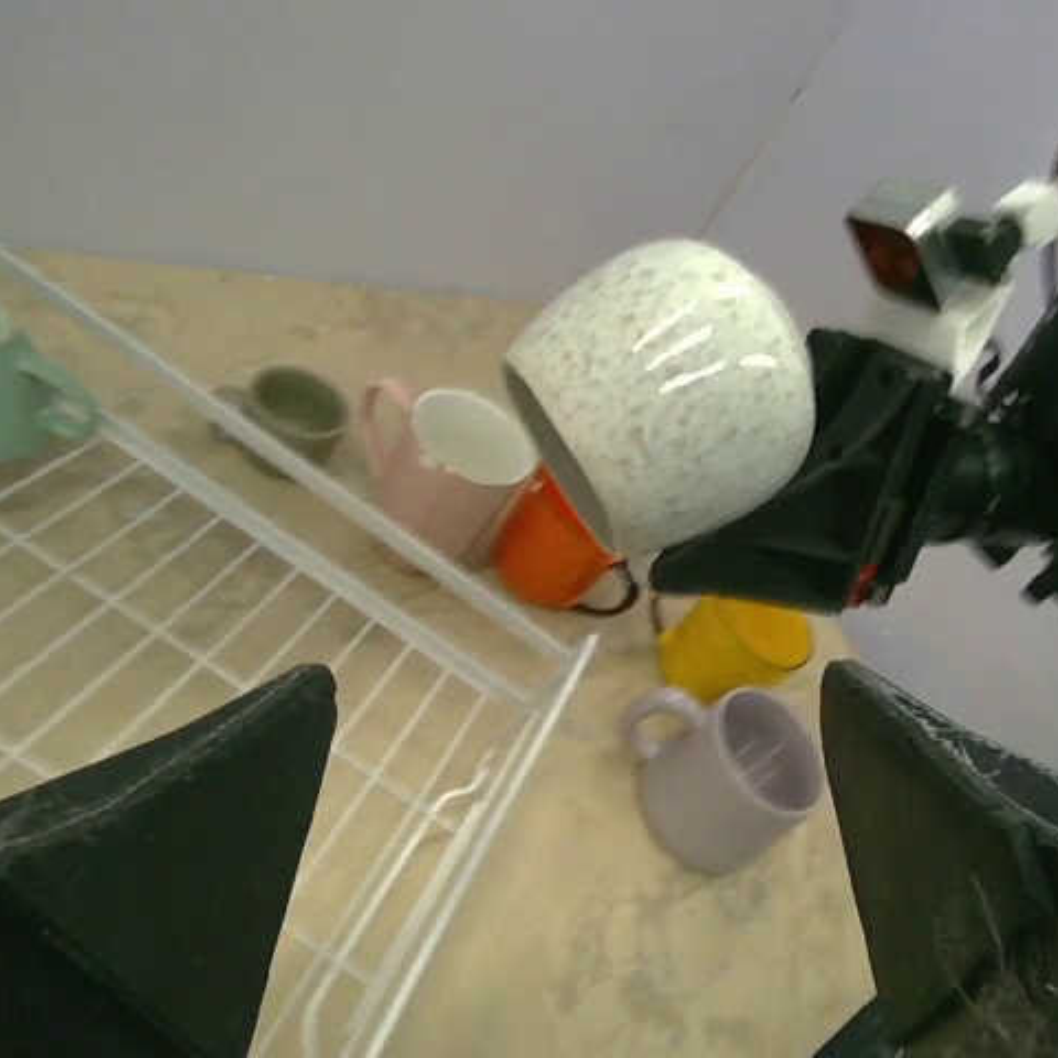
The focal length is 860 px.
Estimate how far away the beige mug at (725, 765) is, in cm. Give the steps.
True size ≈ 10.3 cm
Edge pixels: (711, 706), (749, 860)
Size in the image = √((749 − 711)² + (860 − 706)²) = 159 px
Depth = focal length × true size ÷ size in the image = 860 × 10.3 ÷ 159 = 55.7 cm
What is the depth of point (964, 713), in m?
0.797
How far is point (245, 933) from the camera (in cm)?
11.2
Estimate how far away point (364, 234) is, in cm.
74.1
